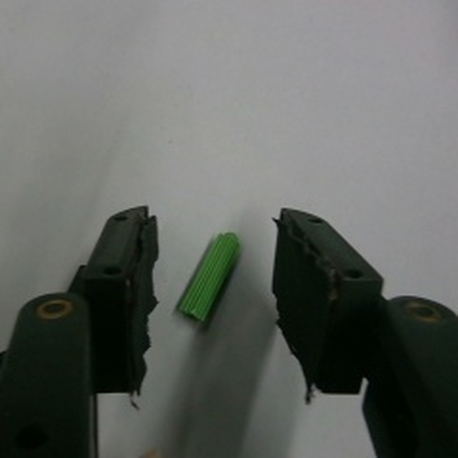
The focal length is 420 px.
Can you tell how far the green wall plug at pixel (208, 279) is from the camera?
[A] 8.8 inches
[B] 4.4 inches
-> B
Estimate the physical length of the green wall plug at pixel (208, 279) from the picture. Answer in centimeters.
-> 2.6 centimeters
